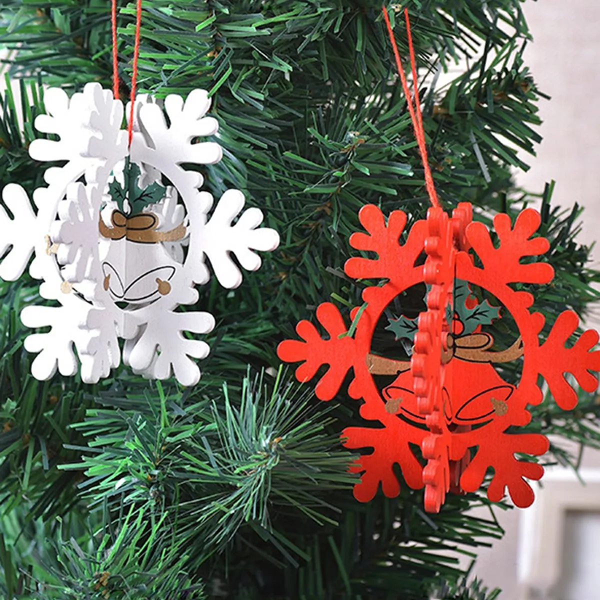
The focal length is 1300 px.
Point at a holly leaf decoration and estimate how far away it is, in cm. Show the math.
Location: (134, 191)
Endpoints: (111, 183), (159, 201)
Size in pixels = √((159 - 111)² + (201 - 183)²) = 51 px
True size ≈ 1.5 cm
Depth = focal length · true size / size in pixels = 1300 · 1.5 / 51 = 38.2 cm
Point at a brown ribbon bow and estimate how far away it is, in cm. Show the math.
Location: (454, 348)
Endpoints: (368, 365), (522, 345)
Size in pixels = √((522 - 368)² + (365 - 345)²) = 155 px
True size ≈ 4.5 cm
Depth = focal length · true size / size in pixels = 1300 · 4.5 / 155 = 37.7 cm
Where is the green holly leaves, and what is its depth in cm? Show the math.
Location: (459, 314)
Endpoints: (386, 329), (499, 306)
Size in pixels = √((499 - 386)² + (329 - 306)²) = 115 px
True size ≈ 3.3 cm
Depth = focal length · true size / size in pixels = 1300 · 3.3 / 115 = 37.3 cm
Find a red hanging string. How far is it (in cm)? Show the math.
Location: (411, 105)
Endpoints: (384, 6), (434, 206)
Size in pixels = √((434 - 384)² + (206 - 6)²) = 206 px
True size ≈ 5.7 cm
Depth = focal length · true size / size in pixels = 1300 · 5.7 / 206 = 36.0 cm
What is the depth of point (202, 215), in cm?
36.8
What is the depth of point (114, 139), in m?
0.357
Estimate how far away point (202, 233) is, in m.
0.367
